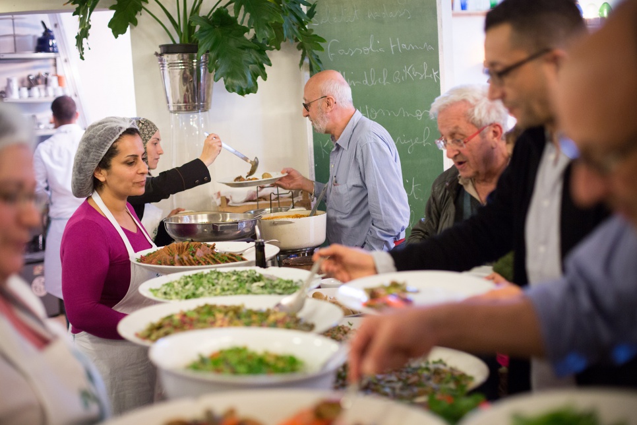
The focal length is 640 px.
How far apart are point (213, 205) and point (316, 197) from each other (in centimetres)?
97

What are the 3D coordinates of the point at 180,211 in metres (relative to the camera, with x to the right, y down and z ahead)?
(-1.06, -0.01, 4.88)

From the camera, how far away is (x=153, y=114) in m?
5.30

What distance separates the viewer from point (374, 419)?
104 centimetres

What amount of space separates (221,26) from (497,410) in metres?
4.28

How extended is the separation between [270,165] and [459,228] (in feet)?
11.9

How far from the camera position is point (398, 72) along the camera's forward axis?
17.1ft

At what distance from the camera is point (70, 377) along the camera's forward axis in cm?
118

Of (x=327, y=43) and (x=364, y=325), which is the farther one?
(x=327, y=43)

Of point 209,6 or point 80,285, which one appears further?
point 209,6

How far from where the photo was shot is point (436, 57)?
202 inches

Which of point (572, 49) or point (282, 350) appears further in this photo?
point (282, 350)

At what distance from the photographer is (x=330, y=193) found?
4480mm

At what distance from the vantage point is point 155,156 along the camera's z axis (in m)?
4.67

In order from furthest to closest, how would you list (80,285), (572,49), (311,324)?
(80,285) → (311,324) → (572,49)

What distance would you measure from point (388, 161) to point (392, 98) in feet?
3.89

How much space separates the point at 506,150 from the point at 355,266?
1.32 metres

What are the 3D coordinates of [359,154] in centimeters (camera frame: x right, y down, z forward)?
(28, -39, 424)

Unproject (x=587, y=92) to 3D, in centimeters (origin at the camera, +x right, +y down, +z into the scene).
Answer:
(37, -17, 88)

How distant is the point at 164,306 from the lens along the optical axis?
6.06ft

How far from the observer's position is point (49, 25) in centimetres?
721

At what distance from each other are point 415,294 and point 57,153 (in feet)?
16.2

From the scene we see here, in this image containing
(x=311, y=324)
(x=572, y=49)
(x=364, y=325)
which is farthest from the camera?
(x=311, y=324)
